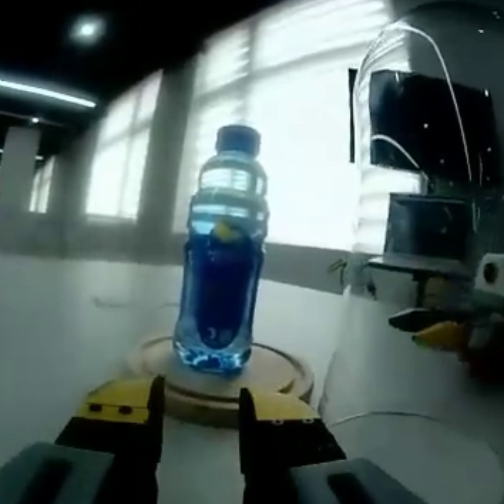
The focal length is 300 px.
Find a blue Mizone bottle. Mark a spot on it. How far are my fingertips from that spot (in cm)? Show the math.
Where the fingertips would meet: at (209, 368), depth: about 12.4 cm
Blue Mizone bottle: at (229, 214), depth: about 22.6 cm
Ahead = object depth - fingertip depth = 22.6 - 12.4 = 10.2 cm
Right of the fingertips: about 1.4 cm
Down from the fingertips: about -7.9 cm
Straight-line distance = sqrt(ahead^2 + right^2 + down^2) = sqrt(10.2^2 + 1.4^2 + (-7.9)^2) = 13.0 cm
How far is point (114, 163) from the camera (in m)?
3.46
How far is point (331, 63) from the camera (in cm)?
147.0
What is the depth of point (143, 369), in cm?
23.5
